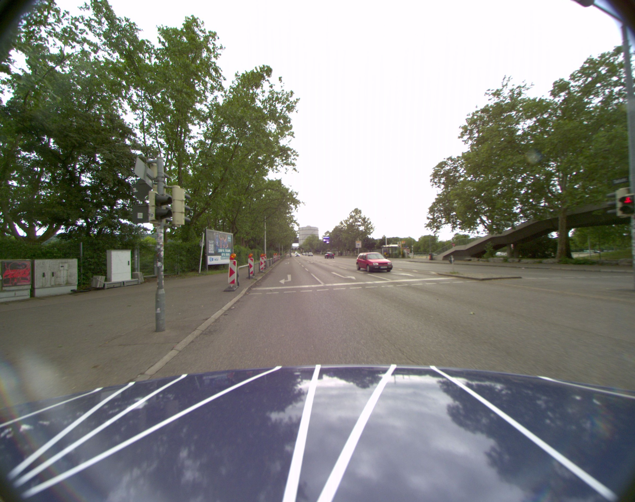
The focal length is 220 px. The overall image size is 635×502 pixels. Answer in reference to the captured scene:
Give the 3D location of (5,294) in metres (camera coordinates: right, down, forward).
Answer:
(-10.93, 1.43, 7.78)

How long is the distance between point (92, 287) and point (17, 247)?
301cm

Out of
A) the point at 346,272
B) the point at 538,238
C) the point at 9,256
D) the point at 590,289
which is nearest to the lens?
the point at 590,289

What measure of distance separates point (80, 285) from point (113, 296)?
3240 mm

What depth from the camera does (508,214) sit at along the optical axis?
1897 cm

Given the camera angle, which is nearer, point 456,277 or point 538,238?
point 456,277

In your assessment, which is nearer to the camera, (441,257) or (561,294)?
(561,294)

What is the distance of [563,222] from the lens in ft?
64.4

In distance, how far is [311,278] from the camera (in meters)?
14.8

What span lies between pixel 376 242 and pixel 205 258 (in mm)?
47675

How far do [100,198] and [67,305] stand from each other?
6.12 meters

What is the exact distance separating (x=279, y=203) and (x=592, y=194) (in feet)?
91.4

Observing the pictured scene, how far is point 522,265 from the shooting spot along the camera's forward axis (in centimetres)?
2057

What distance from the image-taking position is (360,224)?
6636 centimetres

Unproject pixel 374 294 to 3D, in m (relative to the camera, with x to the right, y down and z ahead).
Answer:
(2.15, 1.61, 8.66)

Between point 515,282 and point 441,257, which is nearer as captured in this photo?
point 515,282

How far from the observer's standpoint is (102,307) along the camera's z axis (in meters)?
7.24

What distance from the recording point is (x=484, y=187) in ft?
71.4

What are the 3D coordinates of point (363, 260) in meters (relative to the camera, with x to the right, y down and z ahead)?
(3.46, 0.55, 17.34)

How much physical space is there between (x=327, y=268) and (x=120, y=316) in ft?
59.6

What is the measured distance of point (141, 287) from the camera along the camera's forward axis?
1105cm

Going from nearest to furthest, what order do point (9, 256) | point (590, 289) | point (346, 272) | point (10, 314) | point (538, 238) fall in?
point (10, 314) < point (590, 289) < point (9, 256) < point (346, 272) < point (538, 238)

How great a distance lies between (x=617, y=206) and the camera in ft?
22.0
